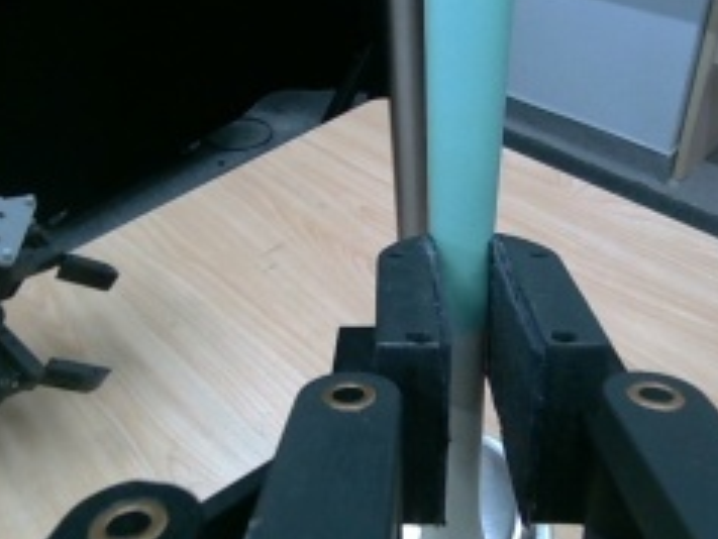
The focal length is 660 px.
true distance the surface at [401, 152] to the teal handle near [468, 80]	147 mm.
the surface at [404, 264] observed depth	96 mm.
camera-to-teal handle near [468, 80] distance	83 mm.
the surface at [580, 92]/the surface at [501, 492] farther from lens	The surface at [580, 92].
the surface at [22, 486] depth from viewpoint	464 mm.
